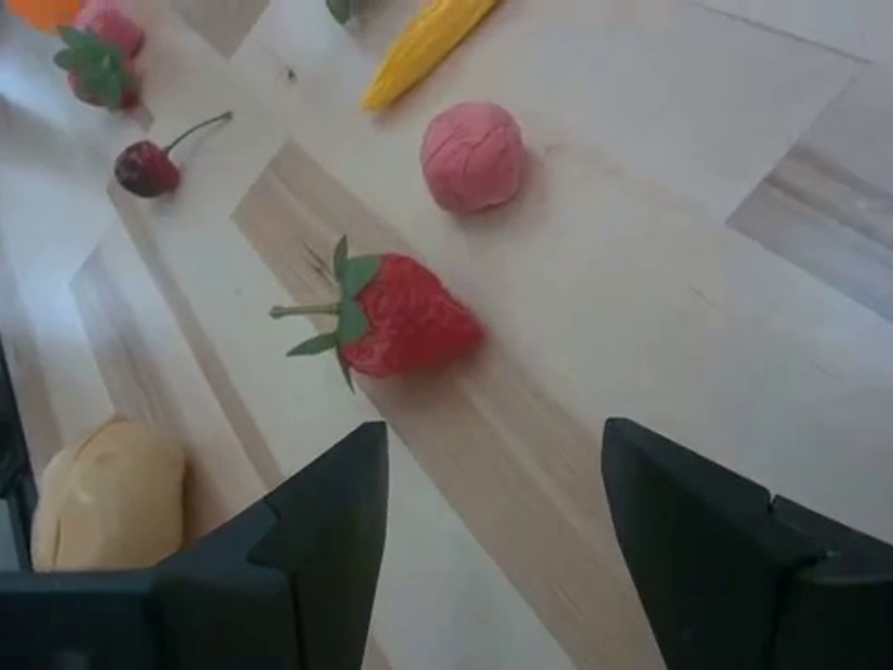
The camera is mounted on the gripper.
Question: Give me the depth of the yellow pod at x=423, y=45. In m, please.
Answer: 0.190 m

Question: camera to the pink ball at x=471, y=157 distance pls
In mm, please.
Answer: 151 mm

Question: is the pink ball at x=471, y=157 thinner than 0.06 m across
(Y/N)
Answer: Y

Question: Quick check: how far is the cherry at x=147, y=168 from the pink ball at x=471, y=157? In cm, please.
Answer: 16.4 cm

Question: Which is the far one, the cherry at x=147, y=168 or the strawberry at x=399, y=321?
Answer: The cherry

